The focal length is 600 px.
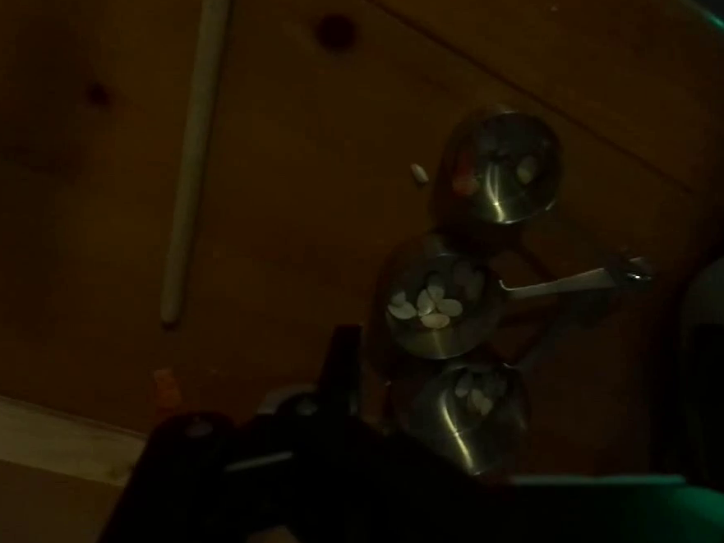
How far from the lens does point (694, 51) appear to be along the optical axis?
318mm

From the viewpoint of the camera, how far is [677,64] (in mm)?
321

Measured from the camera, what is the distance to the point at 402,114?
1.067ft

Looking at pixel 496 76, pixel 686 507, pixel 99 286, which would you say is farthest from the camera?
pixel 99 286

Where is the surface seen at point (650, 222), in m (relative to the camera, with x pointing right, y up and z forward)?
(0.181, 0.031, 0.365)

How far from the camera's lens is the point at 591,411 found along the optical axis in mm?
433

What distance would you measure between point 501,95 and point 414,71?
0.164 feet

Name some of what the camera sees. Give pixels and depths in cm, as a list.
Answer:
- long pale wooden edging [6, 431]: 37.9 cm
- brown wooden table [287, 215]: 34.7 cm
- small orange strip [167, 391]: 39.2 cm

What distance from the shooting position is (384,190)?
1.129 feet

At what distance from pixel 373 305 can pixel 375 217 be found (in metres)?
0.059

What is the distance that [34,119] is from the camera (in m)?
0.314

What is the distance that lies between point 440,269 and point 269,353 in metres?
0.122

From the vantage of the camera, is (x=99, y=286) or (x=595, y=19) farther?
(x=99, y=286)

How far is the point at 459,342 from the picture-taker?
0.371 m

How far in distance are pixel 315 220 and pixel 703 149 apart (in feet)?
0.770

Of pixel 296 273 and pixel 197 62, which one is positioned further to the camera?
pixel 296 273

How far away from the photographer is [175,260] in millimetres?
354

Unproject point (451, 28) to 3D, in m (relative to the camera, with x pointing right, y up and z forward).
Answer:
(0.046, 0.125, 0.306)
